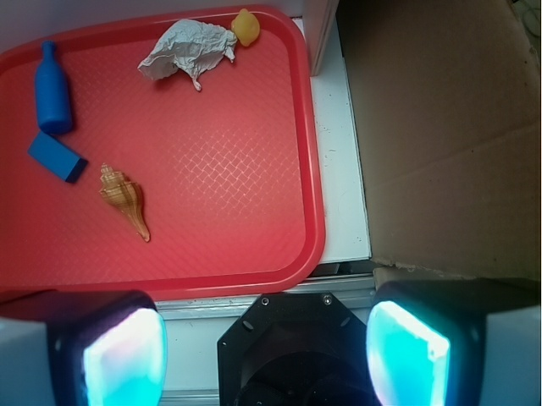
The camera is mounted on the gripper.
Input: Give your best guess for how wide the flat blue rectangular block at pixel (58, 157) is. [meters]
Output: roughly 0.032 m
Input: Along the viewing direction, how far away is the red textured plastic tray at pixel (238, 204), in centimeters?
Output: roughly 29.2 cm
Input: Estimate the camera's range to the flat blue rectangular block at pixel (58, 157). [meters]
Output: roughly 0.285 m
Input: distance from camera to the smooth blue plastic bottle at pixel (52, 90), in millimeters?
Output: roughly 285 mm
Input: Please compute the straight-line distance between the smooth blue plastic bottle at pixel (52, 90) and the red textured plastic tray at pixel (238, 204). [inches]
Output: roughly 9.4 in
